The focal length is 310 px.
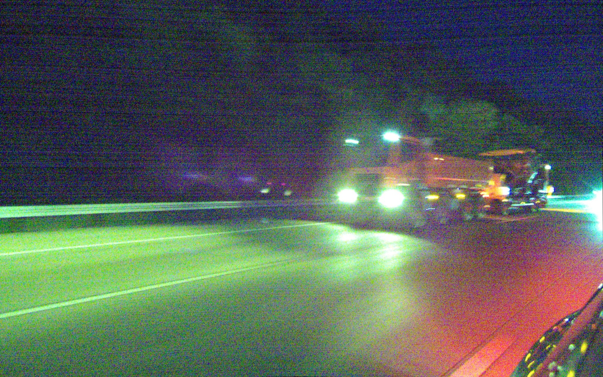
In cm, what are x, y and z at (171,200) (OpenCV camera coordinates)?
(-584, 72, 1438)

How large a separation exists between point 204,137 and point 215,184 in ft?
12.4

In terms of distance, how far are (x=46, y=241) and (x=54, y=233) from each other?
1283mm

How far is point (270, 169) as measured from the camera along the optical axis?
20.6 metres

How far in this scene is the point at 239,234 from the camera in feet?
30.0

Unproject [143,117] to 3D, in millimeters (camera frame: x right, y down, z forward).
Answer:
(-8008, -3352, 16251)

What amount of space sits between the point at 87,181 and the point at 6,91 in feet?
19.4

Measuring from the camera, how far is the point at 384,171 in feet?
36.4

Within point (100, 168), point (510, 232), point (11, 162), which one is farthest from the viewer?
point (100, 168)

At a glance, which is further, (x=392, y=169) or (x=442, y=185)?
(x=442, y=185)

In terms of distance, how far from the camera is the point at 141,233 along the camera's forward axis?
9115 mm

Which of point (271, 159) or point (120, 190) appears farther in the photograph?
point (271, 159)

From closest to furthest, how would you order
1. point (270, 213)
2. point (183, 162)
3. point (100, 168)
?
1. point (100, 168)
2. point (270, 213)
3. point (183, 162)

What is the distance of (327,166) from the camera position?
24.6 meters

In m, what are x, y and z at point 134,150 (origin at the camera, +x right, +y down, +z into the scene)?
(-8.33, -1.70, 15.96)

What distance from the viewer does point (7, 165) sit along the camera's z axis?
35.3 ft

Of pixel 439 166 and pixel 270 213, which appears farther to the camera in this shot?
pixel 270 213

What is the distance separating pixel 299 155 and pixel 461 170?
469 inches

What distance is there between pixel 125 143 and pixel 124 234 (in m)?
8.49

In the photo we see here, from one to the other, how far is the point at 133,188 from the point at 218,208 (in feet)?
13.7

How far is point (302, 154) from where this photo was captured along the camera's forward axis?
78.2ft

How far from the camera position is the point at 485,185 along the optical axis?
50.3ft

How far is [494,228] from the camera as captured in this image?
11.0 meters
